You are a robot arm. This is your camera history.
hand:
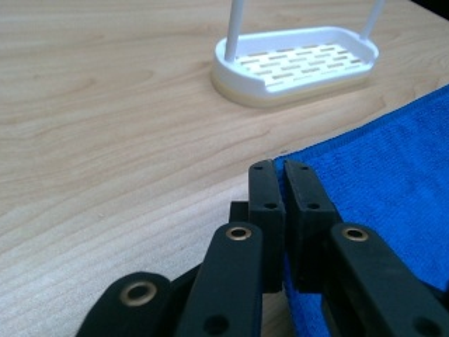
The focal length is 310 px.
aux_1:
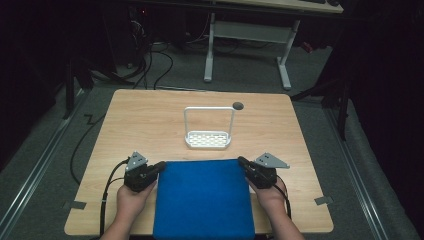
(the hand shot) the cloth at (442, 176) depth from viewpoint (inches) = 6.7
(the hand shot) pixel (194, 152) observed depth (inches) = 7.6
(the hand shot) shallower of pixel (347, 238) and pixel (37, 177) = pixel (347, 238)
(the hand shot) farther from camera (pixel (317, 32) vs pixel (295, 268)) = pixel (317, 32)
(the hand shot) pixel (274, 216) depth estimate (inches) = 3.0
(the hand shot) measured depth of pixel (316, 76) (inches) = 9.7
